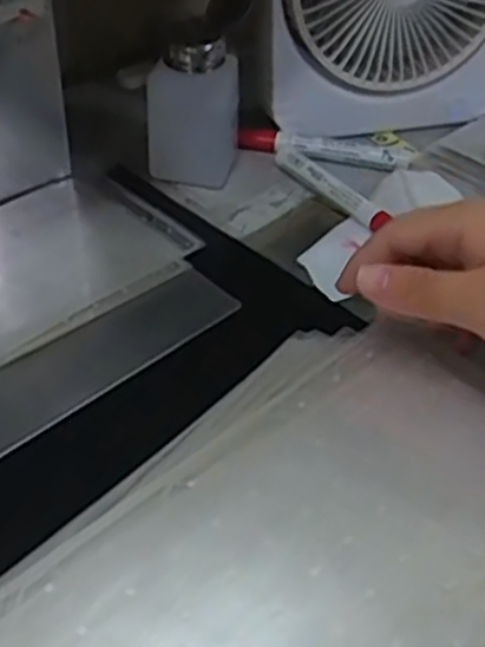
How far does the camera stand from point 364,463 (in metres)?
0.331

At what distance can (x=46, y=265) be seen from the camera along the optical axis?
0.466 m

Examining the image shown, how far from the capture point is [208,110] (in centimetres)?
51.4

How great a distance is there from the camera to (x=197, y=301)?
45.8cm

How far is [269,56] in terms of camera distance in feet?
1.783

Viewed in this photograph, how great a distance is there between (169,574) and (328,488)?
0.069 meters

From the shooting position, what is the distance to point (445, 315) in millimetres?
341

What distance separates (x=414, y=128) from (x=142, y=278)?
271 millimetres

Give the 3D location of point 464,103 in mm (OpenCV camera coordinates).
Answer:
(177, -176, 606)

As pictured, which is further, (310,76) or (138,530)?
(310,76)

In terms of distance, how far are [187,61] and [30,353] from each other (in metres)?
0.206

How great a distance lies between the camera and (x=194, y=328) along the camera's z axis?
0.449 m

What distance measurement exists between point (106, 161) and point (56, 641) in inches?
14.24

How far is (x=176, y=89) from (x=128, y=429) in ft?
0.701

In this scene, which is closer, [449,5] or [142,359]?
[142,359]

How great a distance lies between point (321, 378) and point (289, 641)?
0.383 ft

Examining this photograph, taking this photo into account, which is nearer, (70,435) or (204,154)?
(70,435)

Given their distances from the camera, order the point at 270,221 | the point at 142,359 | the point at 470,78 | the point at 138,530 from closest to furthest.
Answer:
the point at 138,530 → the point at 142,359 → the point at 270,221 → the point at 470,78

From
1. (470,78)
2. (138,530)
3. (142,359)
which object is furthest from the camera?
(470,78)

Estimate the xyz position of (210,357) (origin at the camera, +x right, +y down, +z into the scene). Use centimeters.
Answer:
(-1.7, 1.8, 46.5)

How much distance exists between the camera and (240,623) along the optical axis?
28.4 cm

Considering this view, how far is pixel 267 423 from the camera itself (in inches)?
13.45

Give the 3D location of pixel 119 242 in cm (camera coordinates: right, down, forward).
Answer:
(-7.3, -5.0, 48.6)
